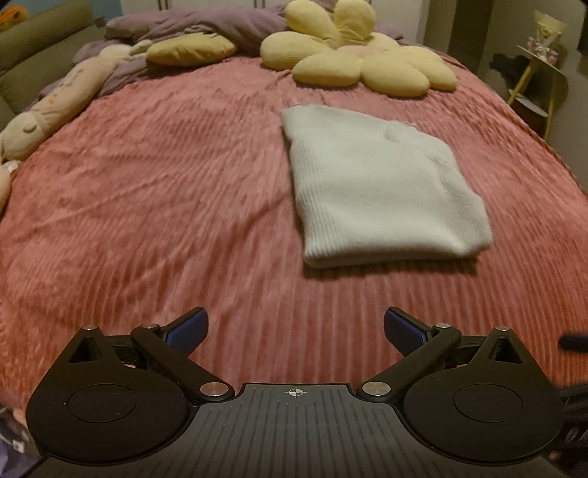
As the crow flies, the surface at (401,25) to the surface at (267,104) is 2000mm.
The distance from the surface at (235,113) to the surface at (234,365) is 435mm.
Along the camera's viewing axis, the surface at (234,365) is 201mm out.
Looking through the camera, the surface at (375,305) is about 228mm away.
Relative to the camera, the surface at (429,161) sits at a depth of 289mm.
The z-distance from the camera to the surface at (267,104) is 473mm.
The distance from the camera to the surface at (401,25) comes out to 1529mm.
